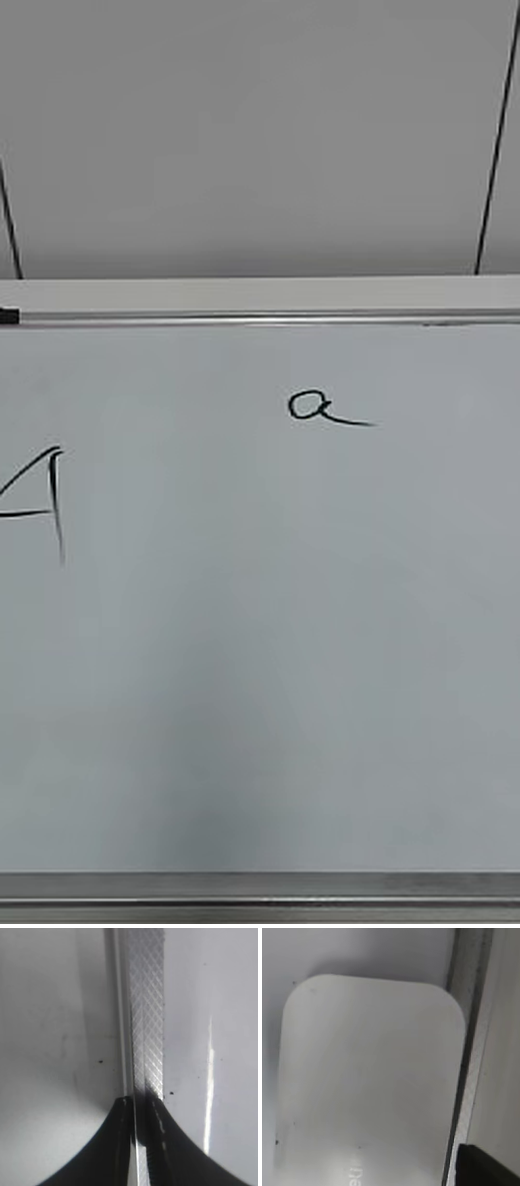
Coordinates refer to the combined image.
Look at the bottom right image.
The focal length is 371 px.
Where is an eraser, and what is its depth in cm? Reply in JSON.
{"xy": [364, 1145], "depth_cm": 13.8}
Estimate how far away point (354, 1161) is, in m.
0.140
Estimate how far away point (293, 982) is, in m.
0.152
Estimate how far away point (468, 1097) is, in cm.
16.1
